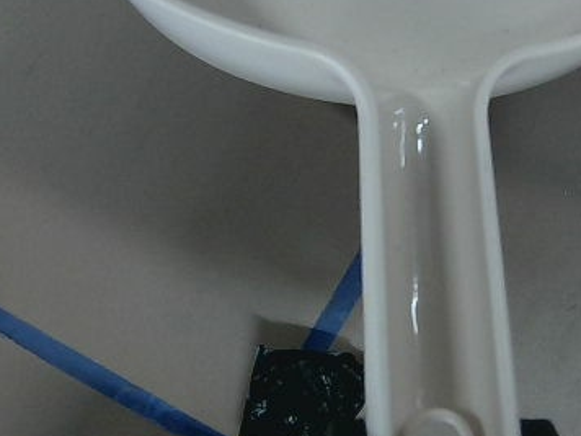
Let me check the distance from the surface at [273, 275] to the surface at [531, 278]. Round it.
11 cm.
distance camera the surface at [273, 275]
Round it.
31 cm.
Please determine how far apart the surface at [364, 56] and the surface at [377, 332] are. Round it.
10 cm.
Tell me the distance from the viewpoint to the surface at [354, 54]. Round it.
21 cm.
How much farther off is the surface at [364, 56] than the surface at [377, 151]? Round it.
6 cm.
